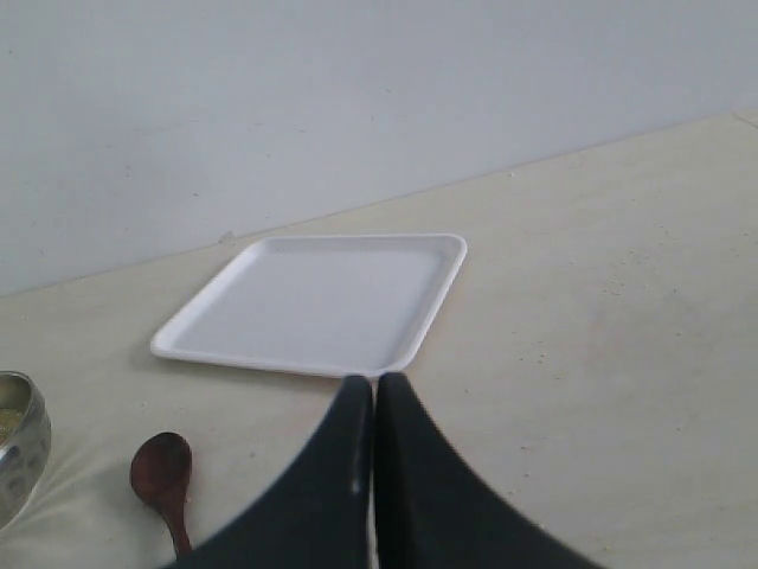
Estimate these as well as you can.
Own-frame vertical end effector shift toward the spoon: down
tool-frame up/down offset to the round metal bowl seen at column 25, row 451: down by 19 cm
the round metal bowl along-axis distance ahead of gripper: 23 cm
